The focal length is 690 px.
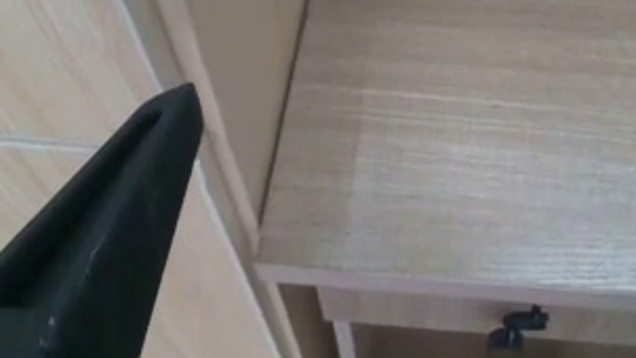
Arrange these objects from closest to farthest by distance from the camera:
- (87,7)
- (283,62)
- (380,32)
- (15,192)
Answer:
(87,7) → (15,192) → (283,62) → (380,32)

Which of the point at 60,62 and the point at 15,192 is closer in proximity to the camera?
the point at 60,62

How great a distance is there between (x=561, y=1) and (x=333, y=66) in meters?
0.183

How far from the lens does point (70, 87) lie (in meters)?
0.282

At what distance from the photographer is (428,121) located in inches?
17.88

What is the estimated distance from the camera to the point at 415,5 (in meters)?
0.506

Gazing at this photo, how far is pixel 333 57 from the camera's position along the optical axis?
0.485m

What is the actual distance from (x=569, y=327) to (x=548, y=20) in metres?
0.224

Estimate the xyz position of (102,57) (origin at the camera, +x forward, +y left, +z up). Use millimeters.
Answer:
(262, 78, 45)

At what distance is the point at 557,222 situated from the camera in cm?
41.4

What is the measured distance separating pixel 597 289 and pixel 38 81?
31.0 cm

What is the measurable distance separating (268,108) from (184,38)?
0.153m

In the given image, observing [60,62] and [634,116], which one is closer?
[60,62]

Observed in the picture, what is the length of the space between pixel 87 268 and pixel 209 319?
44.5cm

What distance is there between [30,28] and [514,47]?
335mm

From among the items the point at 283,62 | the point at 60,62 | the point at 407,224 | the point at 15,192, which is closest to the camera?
the point at 60,62

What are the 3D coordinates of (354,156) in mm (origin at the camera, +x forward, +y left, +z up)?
(445, -25, 15)

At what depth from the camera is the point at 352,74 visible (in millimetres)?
477

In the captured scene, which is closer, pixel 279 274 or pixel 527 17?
pixel 279 274

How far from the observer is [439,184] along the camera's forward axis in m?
0.431

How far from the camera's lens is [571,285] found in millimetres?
396

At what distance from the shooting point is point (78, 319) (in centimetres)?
8.9

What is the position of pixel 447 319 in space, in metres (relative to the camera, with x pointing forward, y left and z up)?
(0.486, -0.092, -0.097)
